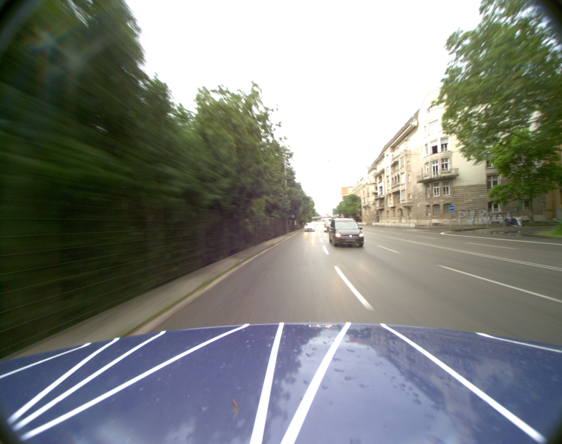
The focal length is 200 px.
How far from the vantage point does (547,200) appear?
27.9 m

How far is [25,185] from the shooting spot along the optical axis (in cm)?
219

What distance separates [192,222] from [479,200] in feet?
131

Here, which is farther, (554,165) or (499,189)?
(499,189)

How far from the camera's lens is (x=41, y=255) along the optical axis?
2.80 m

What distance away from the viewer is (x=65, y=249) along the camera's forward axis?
3.01 metres

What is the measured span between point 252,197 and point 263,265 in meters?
3.95

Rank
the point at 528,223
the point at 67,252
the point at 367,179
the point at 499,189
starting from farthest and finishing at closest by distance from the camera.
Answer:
the point at 367,179, the point at 499,189, the point at 528,223, the point at 67,252

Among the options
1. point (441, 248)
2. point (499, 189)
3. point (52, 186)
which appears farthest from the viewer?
point (499, 189)

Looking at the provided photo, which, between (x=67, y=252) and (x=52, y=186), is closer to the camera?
(x=52, y=186)

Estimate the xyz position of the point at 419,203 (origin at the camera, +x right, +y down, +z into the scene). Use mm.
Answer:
(24970, -3786, 35933)

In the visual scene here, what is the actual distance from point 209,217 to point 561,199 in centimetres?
4551

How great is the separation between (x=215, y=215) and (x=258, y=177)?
2.86 m

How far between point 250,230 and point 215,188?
6337 millimetres

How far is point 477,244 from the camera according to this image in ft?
41.4

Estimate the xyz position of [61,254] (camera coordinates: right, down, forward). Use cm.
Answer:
(-326, 44, 291)

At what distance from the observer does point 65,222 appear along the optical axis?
120 inches

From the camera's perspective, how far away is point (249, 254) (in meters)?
9.61

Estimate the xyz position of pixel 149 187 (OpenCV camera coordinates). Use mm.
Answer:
(-2523, -695, 3759)

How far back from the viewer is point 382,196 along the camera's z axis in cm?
5377

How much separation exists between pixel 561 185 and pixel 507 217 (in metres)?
6.15

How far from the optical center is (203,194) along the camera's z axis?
5.84 metres
